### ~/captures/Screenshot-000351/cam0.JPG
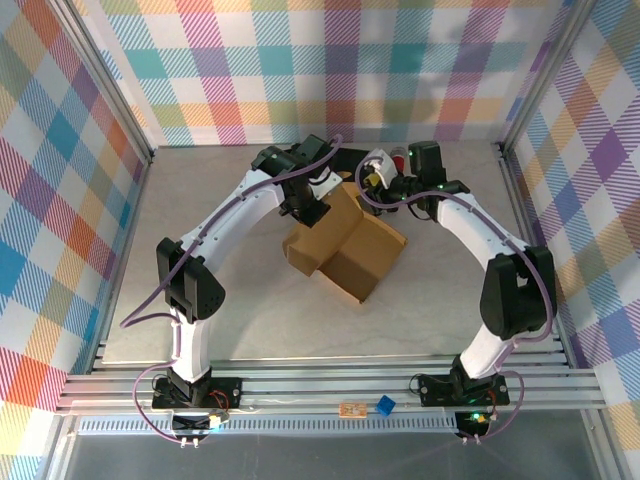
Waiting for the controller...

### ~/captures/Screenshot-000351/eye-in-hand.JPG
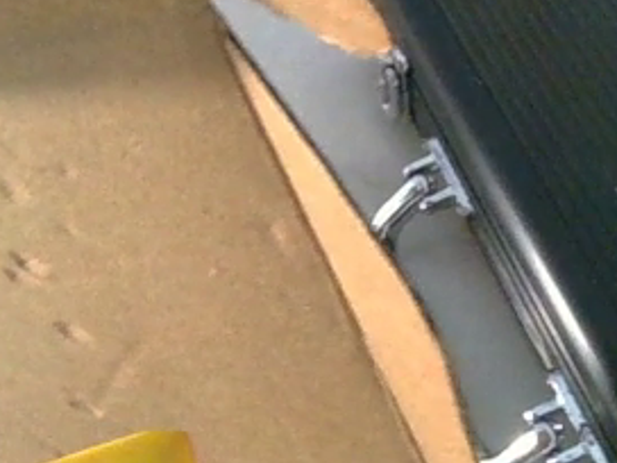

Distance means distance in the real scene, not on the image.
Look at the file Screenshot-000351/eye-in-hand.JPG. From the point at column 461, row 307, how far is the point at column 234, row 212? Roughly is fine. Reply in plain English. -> Just about 21cm.
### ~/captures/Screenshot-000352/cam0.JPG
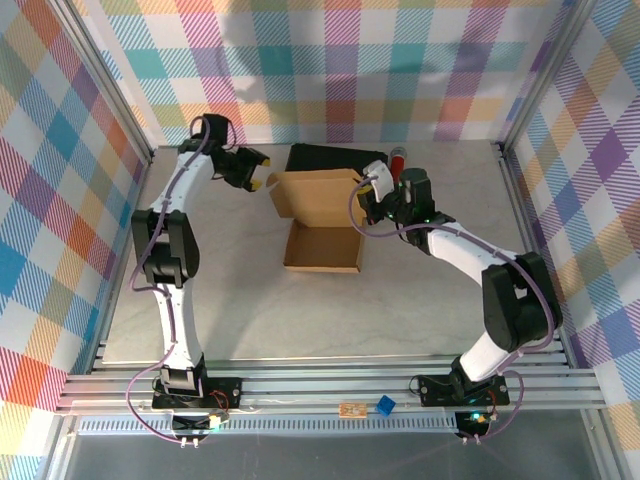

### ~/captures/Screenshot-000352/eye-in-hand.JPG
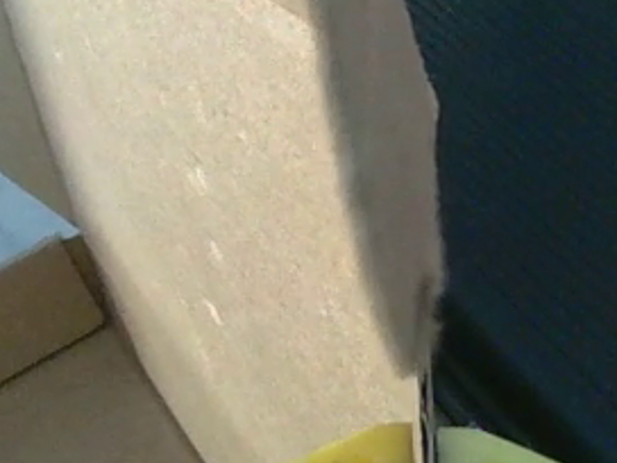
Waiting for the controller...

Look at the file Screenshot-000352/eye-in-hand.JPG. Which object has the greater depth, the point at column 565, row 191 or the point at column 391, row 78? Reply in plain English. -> The point at column 565, row 191 sits farther back.
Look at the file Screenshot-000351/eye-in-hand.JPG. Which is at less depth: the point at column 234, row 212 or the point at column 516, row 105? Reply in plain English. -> The point at column 234, row 212 is in front.
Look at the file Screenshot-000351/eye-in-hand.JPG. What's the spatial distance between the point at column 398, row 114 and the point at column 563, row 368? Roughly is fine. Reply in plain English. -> Around 12cm, point to point.
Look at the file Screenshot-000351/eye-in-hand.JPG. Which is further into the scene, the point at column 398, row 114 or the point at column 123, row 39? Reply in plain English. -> The point at column 398, row 114, by depth.
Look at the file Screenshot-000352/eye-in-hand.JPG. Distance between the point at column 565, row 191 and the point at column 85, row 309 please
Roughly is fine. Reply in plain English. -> 16cm
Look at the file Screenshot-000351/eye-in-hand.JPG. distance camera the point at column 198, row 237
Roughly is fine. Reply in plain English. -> About 13cm.
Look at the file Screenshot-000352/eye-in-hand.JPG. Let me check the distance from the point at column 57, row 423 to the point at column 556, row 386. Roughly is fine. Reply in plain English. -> Roughly 16cm.
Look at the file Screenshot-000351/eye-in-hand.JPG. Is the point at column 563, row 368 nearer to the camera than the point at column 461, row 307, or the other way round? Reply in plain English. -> It's the point at column 563, row 368.
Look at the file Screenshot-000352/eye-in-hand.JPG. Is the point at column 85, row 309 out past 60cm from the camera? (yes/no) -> no
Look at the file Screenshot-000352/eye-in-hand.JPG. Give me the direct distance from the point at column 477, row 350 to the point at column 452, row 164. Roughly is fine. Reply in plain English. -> They're about 6cm apart.
